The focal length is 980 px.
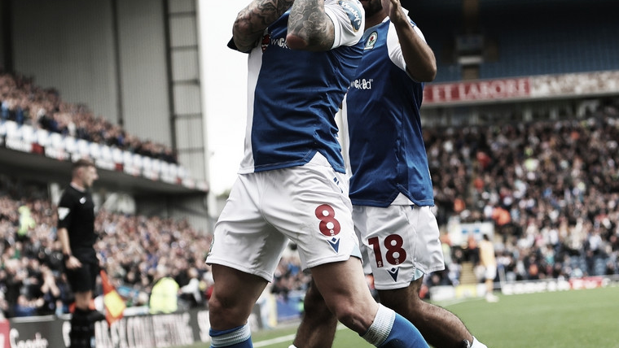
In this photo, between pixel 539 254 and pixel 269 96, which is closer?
pixel 269 96

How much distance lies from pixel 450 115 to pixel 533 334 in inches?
1296

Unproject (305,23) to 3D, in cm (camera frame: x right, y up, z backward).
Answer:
(-1, 53, -346)

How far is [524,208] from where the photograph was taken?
3780 centimetres

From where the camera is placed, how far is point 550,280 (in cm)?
3358

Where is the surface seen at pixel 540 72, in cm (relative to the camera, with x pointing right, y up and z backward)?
(994, 437, -4239)

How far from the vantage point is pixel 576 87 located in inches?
1619

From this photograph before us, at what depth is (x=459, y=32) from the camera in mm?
44144

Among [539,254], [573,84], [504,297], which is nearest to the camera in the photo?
[504,297]

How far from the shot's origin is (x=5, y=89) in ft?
99.6

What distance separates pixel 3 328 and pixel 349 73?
331 inches

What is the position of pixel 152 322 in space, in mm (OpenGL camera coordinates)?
(-2434, -2305, -15336)

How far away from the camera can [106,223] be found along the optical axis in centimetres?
2813

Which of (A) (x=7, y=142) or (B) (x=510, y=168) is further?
(B) (x=510, y=168)

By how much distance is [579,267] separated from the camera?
3405 centimetres

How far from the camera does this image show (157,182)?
1368 inches

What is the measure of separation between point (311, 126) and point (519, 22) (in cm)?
4219

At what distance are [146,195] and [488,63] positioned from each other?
1633 centimetres

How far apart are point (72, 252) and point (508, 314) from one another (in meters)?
8.22

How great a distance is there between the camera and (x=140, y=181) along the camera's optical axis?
34.3 metres

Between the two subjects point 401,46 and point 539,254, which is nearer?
point 401,46

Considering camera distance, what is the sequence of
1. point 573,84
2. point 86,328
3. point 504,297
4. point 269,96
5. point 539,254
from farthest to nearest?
point 573,84, point 539,254, point 504,297, point 86,328, point 269,96

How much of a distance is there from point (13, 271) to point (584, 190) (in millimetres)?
26874
